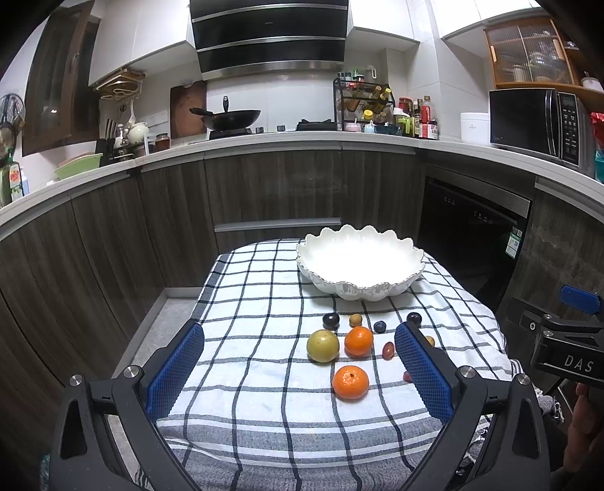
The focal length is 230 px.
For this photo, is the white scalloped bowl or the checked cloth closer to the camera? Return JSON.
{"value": "checked cloth"}
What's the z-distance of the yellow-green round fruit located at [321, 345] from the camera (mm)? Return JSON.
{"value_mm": 302}
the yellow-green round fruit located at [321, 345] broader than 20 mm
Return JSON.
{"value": true}
